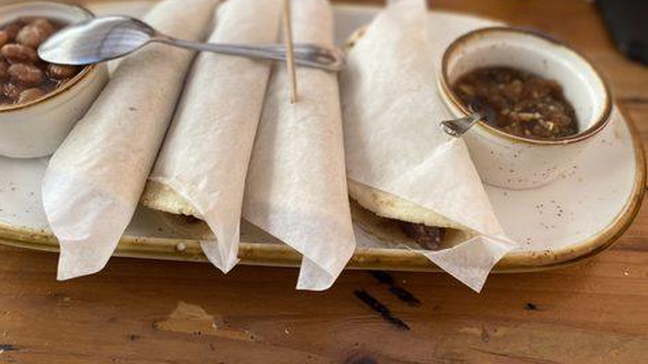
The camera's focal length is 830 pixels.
Tell me how far it is between the paper wrapper at [305, 156] and the metal spoon at [138, 35]. Round it.
Approximately 4 inches.

Tell me the distance from the viewpoint to the metal spoon at [138, 35]. Round it.
About 16 inches from the camera.

Estimate the true distance between the small ceramic bowl at [543, 62] and the flour tortilla at [397, 207]. Round it.
It's about 5 inches.

Distance of point [57, 99] from the lens? Round it.
15 inches or so.

what's the real distance the wooden toothpick at [290, 50] to point [567, 176]
Round it.
About 6 inches, straight-line.

In this picture, how far from the camera is the paper wrapper at [305, 156]? Round it.
Close to 15 inches.

what depth is point [567, 176] at
Round it.
Close to 16 inches.

What depth does the camera see the wooden toothpick at? Round it.
Estimated at 16 inches.

